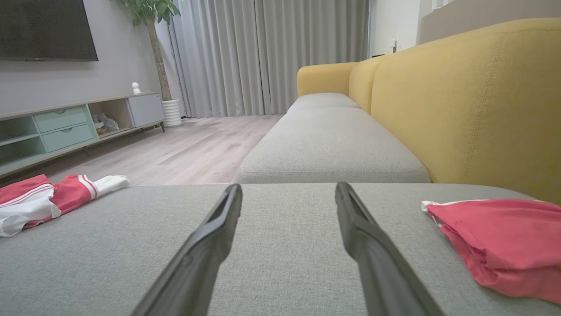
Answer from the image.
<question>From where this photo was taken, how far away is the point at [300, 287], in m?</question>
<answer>About 0.228 m.</answer>
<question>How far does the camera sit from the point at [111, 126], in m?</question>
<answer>Somewhere near 2.447 m.</answer>
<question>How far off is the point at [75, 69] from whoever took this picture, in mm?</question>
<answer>Estimated at 2266 mm.</answer>
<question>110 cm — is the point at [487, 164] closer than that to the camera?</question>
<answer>yes</answer>
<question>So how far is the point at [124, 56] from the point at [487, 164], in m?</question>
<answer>About 3.522 m.</answer>
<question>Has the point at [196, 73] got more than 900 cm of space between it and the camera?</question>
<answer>no</answer>
